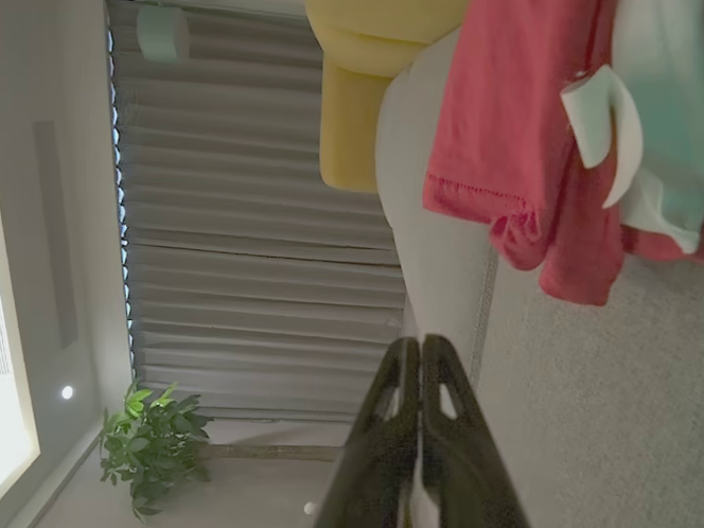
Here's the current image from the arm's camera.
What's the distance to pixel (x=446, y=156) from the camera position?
0.24 metres
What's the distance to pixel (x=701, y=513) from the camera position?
0.14 metres
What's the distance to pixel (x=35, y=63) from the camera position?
3.25 metres
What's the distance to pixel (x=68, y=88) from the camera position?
3.55 metres
